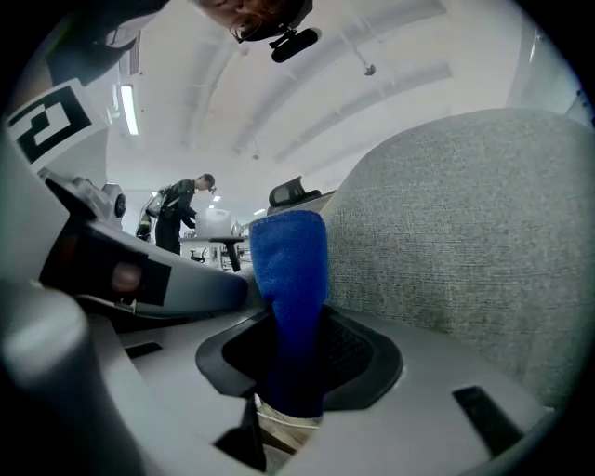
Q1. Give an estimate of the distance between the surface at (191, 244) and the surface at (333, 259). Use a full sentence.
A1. The 3D distance between the surface at (191, 244) and the surface at (333, 259) comes to 41.0 inches.

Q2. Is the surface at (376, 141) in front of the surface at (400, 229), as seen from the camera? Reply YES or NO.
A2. NO

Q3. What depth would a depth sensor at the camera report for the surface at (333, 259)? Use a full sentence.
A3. The surface at (333, 259) has a depth from the camera of 4.7 inches.

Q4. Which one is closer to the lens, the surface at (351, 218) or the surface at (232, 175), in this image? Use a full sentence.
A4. Of the surface at (351, 218) and the surface at (232, 175), the lower depth value goes to the surface at (351, 218).

